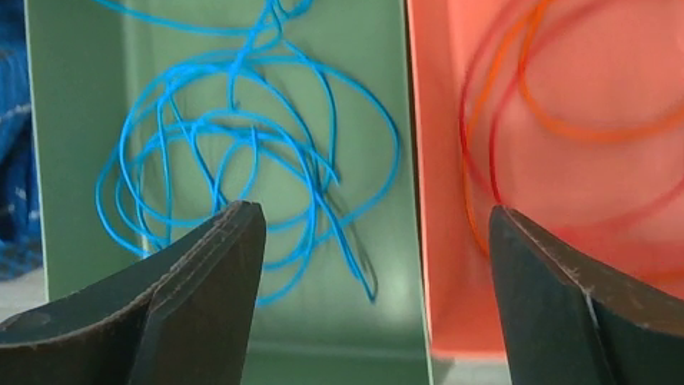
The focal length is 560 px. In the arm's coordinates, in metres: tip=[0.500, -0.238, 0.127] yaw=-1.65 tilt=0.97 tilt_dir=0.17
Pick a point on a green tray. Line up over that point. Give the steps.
Green tray: at (331, 351)
Where the gripper would land: (419, 210)
Gap right in the image ≈ -0.062 m
Gap up in the image ≈ -0.071 m
Image right, in the arm's axes = (cos(yaw), sin(yaw)) = (cos(-1.65), sin(-1.65)) = (-0.079, -0.997)
Image up, in the arm's axes = (-sin(yaw), cos(yaw)) = (0.997, -0.079)
Move = gap right * image right + gap up * image up = -0.062 * (-0.079, -0.997) + (-0.071) * (0.997, -0.079) = (-0.066, 0.067) m
Target = tip + move = (0.500, -0.238) + (-0.066, 0.067) = (0.434, -0.171) m
Length of the move = sqrt((-0.066)^2 + 0.067^2) = 0.094 m
Lined up before moving (within 0.02 m)? 0.094 >= 0.02, so no
